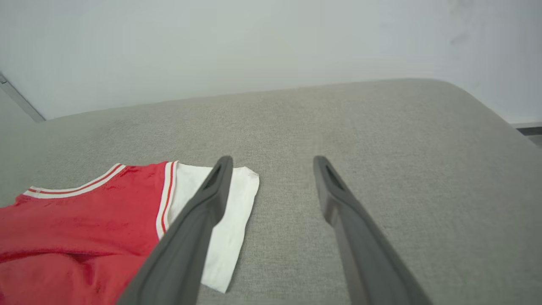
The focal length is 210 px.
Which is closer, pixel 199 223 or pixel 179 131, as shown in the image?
pixel 199 223

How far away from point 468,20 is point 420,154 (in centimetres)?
49.1

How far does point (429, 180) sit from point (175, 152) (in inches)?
13.48

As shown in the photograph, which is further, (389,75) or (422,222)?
(389,75)

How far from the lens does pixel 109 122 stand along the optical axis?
0.435 metres

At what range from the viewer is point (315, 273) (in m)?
0.185

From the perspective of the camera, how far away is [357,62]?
0.563m

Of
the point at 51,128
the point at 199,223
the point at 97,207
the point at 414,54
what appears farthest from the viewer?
the point at 414,54

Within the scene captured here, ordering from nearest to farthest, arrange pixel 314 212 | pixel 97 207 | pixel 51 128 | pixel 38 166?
pixel 314 212
pixel 97 207
pixel 38 166
pixel 51 128

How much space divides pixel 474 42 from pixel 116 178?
0.847 m

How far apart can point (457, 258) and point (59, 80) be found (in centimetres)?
102.3

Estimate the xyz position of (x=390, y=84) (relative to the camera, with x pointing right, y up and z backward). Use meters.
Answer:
(0.246, 0.134, -0.416)

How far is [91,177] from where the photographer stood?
0.305 metres

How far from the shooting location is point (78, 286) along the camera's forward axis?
178mm

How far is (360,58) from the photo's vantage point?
21.86 inches

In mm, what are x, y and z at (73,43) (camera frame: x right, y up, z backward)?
(-560, 304, -564)

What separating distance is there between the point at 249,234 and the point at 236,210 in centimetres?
3.2

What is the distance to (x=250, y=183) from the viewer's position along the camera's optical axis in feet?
0.841

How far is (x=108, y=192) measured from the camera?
0.901 feet

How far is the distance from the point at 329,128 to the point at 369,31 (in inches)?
14.38

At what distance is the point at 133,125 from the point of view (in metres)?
0.407

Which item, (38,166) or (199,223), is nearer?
(199,223)

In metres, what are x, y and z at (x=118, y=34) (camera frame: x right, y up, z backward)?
(-0.409, 0.313, -0.543)
